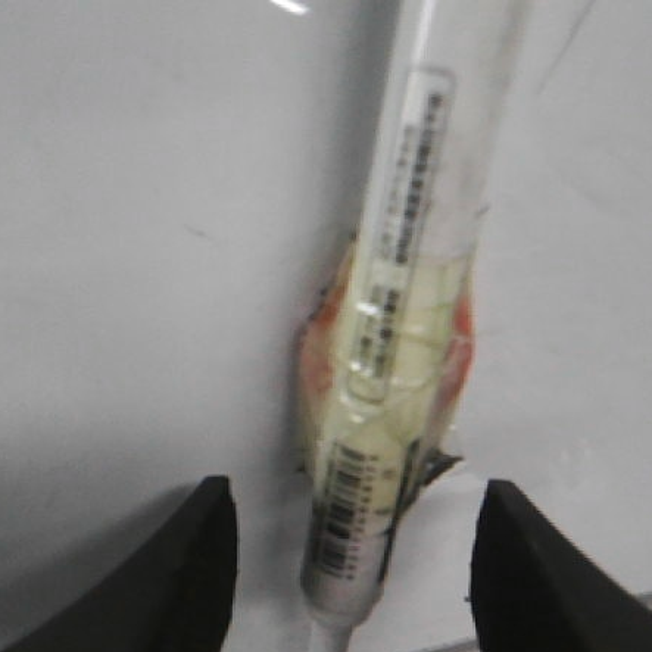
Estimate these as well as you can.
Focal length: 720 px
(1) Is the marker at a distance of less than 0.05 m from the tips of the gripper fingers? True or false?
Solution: true
